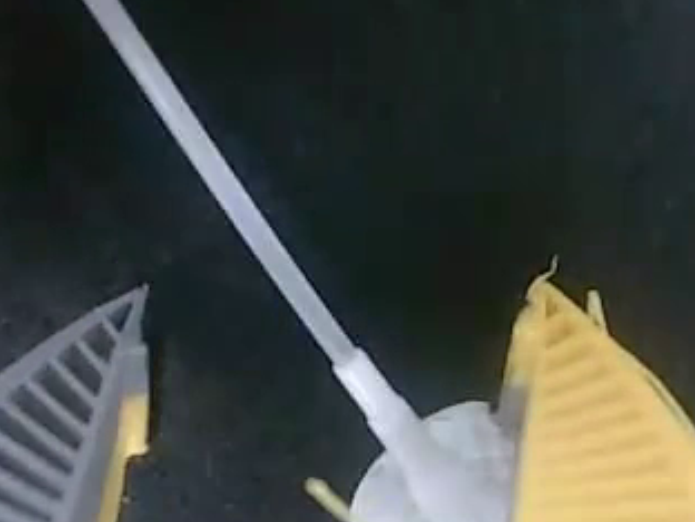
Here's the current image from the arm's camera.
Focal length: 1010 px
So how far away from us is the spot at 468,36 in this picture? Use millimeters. ~122 mm
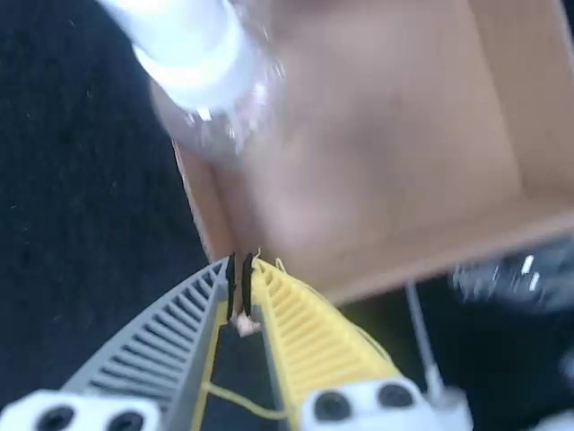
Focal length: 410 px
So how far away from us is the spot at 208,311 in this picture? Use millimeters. ~103 mm
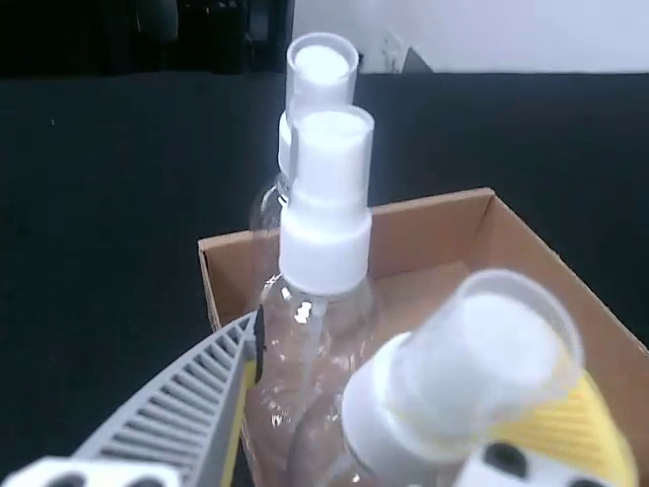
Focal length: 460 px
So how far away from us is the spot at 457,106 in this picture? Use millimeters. ~438 mm
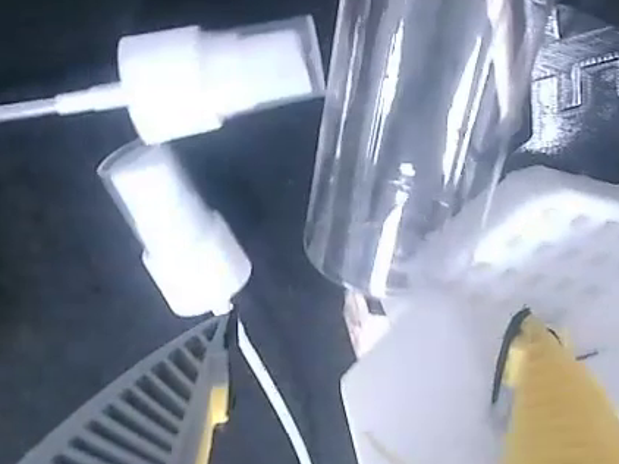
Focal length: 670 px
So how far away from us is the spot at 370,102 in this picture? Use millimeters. ~151 mm
